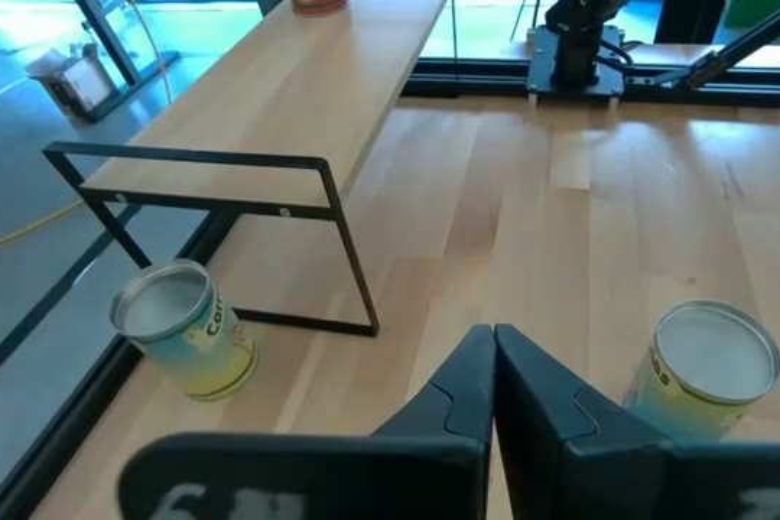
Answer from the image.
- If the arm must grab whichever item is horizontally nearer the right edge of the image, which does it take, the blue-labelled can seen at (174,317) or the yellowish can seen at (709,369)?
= the yellowish can
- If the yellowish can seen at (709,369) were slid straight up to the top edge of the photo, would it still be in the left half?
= no
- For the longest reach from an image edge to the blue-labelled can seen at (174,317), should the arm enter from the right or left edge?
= right
